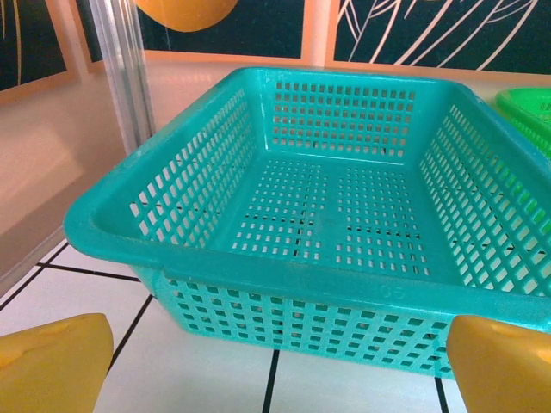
1. Seen through the front of a slide of this image, which side holds the green basket at (523, 109), right or left?
right
2. In a horizontally flipped, selfie-style version of this photo, is the green basket at (523, 109) on the left or right?
left
